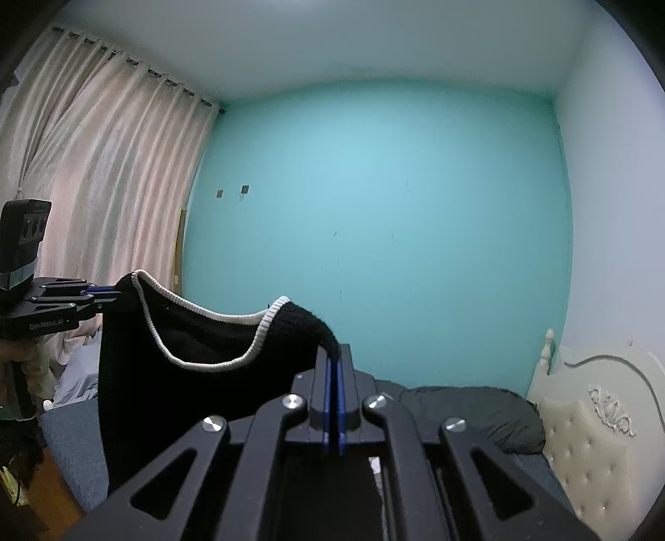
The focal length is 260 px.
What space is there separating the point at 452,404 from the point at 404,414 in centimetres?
123.9

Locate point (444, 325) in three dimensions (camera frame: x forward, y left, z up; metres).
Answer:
(1.316, -0.617, -0.211)

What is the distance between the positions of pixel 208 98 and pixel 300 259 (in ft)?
5.917

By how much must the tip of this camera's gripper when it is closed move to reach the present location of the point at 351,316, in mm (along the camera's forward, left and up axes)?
(1359, -109, -130)

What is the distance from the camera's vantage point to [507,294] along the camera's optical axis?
1.189m

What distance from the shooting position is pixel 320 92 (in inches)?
61.47

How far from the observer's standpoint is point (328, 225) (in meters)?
1.536

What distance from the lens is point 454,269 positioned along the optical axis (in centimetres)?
129.8

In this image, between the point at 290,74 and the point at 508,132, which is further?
the point at 290,74

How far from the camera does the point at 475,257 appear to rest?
1257 mm

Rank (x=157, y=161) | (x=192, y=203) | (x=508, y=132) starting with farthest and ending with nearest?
(x=192, y=203) → (x=157, y=161) → (x=508, y=132)

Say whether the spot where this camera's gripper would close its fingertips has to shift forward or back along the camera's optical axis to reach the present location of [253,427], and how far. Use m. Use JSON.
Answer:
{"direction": "back", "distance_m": 0.061}

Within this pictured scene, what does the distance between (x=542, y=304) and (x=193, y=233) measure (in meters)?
2.570

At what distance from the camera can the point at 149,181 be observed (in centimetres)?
143.7

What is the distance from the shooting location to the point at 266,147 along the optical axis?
66.82 inches

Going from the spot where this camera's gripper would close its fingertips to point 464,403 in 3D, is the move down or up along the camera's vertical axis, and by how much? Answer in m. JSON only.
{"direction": "down", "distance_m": 0.528}

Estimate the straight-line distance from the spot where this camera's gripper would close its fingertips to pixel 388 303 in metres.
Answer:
1.331

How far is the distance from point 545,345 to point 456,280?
69.0cm

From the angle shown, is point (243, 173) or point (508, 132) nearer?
point (508, 132)

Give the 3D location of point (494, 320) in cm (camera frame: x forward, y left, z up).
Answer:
(121.4, -90.2, -18.2)

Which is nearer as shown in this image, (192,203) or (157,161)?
(157,161)

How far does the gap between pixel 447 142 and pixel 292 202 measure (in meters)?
1.084

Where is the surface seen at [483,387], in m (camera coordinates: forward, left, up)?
(1.186, -0.848, -0.560)

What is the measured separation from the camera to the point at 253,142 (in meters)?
1.738

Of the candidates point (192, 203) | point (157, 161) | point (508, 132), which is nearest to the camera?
point (508, 132)

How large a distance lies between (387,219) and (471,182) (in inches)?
22.44

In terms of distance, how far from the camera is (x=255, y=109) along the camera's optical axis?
175.1cm
